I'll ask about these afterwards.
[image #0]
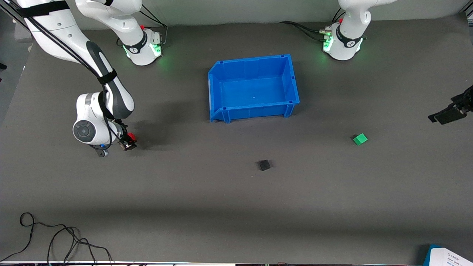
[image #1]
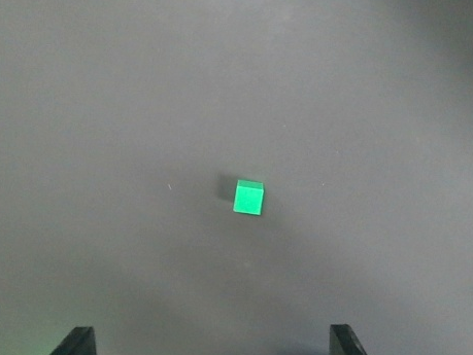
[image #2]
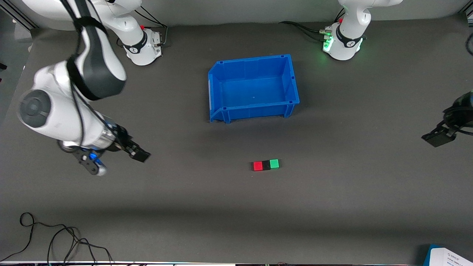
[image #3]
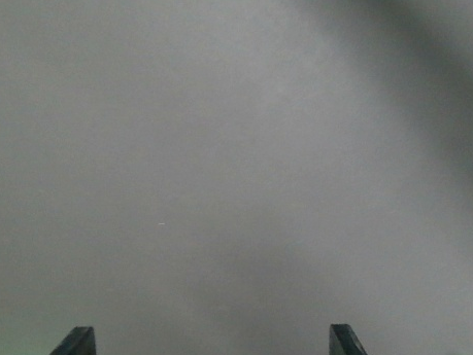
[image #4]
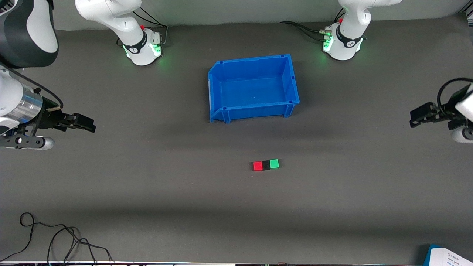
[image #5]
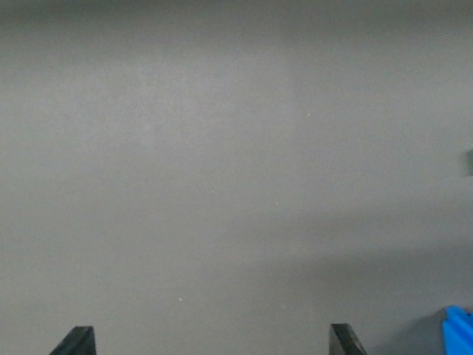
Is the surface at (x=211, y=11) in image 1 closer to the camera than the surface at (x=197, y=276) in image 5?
yes
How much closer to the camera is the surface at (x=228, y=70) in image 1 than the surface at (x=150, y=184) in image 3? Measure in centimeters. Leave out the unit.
9.5
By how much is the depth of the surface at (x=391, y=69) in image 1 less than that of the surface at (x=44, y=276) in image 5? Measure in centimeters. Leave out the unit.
10.8
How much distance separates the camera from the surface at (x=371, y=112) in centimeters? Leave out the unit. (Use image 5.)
57.6
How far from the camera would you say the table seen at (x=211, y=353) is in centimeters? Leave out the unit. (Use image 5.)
62.1
